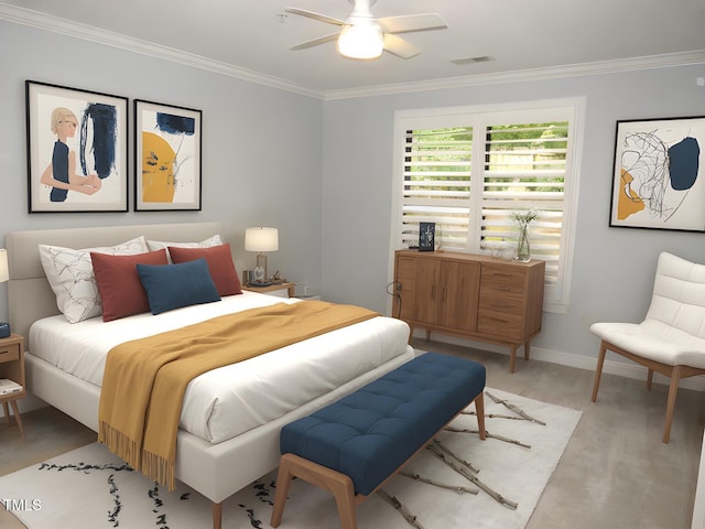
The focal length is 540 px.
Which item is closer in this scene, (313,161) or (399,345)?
(399,345)

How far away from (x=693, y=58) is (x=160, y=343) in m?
4.15

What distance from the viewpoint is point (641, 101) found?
166 inches

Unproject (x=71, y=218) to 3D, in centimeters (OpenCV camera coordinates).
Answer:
(-196, -32, 375)

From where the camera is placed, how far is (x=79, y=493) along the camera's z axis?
261cm

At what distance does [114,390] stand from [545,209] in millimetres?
3685

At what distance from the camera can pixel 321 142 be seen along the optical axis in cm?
596

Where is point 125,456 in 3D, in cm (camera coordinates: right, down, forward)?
(-109, 92, 259)

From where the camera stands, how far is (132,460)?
2551 mm

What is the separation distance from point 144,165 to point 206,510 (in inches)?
106

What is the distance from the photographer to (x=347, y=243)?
5922 mm

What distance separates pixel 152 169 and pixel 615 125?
145 inches

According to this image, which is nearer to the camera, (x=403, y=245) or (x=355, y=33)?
(x=355, y=33)

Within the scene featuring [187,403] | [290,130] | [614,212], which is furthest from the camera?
[290,130]

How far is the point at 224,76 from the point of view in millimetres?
4727

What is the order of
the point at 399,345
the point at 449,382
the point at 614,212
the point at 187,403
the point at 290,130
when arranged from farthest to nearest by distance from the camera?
the point at 290,130 > the point at 614,212 > the point at 399,345 > the point at 449,382 > the point at 187,403

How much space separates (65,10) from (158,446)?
108 inches

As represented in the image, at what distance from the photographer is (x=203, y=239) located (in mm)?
4516

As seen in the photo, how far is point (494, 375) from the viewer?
14.6ft

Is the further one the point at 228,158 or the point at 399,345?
the point at 228,158

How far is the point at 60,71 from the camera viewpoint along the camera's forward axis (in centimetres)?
359

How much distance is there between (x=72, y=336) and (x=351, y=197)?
3.38m

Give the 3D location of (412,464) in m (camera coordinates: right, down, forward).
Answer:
(0.33, 1.10, 2.96)
